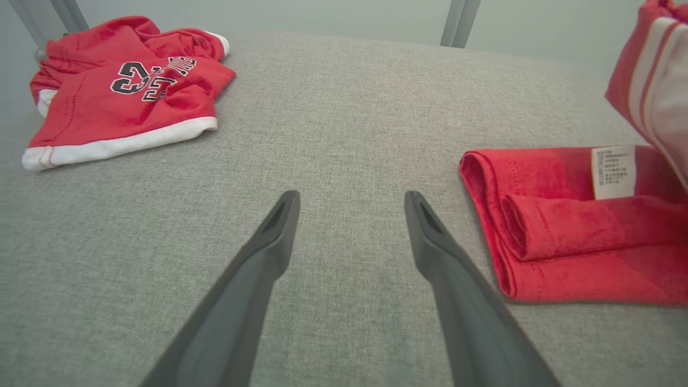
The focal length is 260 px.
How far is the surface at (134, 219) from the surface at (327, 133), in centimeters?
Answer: approximately 13.8cm
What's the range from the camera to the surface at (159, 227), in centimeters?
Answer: approximately 15.0cm
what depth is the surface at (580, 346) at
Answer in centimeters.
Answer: approximately 12.2cm
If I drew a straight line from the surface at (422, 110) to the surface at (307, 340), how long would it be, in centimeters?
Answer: approximately 19.7cm
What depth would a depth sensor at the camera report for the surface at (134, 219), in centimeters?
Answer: approximately 15.3cm
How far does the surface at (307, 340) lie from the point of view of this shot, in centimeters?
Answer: approximately 12.2cm
